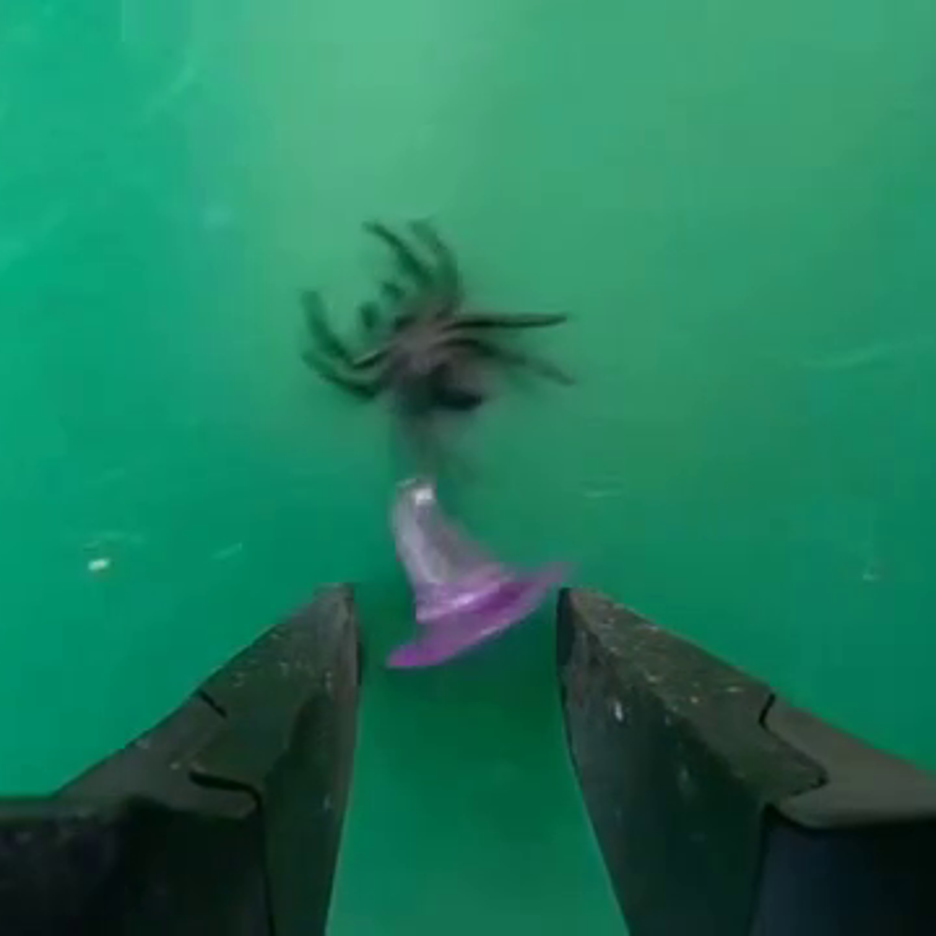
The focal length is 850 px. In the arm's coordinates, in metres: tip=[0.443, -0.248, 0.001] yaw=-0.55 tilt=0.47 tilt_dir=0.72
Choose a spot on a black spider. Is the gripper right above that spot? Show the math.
Black spider: at (430, 349)
Where the gripper would land: (459, 623)
Error right in the image ≈ -0.004 m
Error up in the image ≈ 0.036 m
Image right, in the arm's axes = (cos(yaw), sin(yaw)) = (cos(-0.55), sin(-0.55)) = (0.853, -0.523)
Image up, in the arm's axes = (-sin(yaw), cos(yaw)) = (0.523, 0.853)
Move = error right × image right + error up × image up = -0.004 × (0.853, -0.523) + 0.036 × (0.523, 0.853) = (0.015, 0.033) m
New position = tip + move = (0.443, -0.248) + (0.015, 0.033) = (0.458, -0.215) m
Length of the move = √(0.015² + 0.033²) = 0.036 m
Lined up (within 0.02 m)? 0.036 ≥ 0.02, so no
